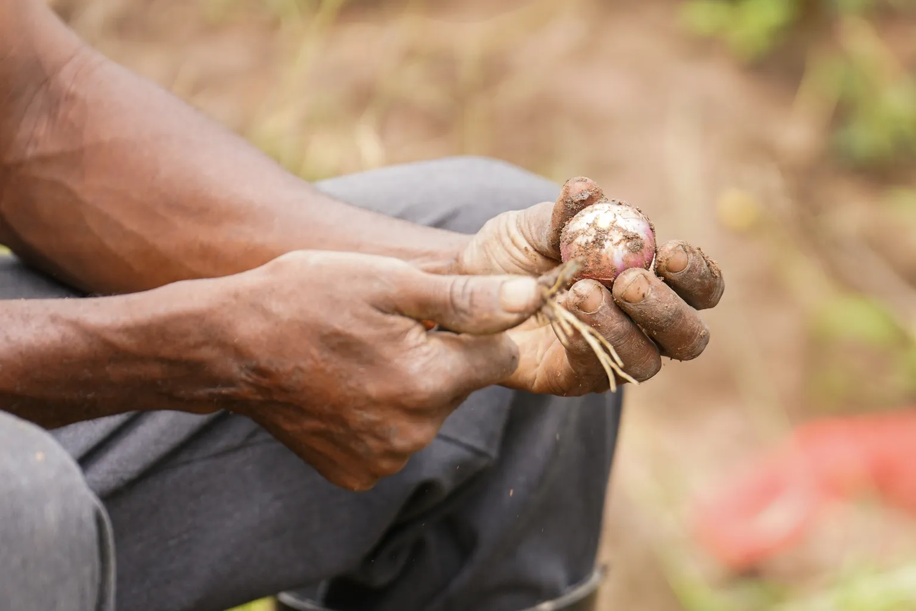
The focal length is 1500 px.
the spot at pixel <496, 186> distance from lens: 80.4 centimetres.
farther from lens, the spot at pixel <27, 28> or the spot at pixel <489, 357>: The spot at pixel <27, 28>.
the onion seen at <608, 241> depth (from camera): 70.5 centimetres.
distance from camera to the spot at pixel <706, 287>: 67.8 centimetres.
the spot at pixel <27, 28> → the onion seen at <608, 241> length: 32.5 centimetres.
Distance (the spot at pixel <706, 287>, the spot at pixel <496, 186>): 16.6 centimetres.
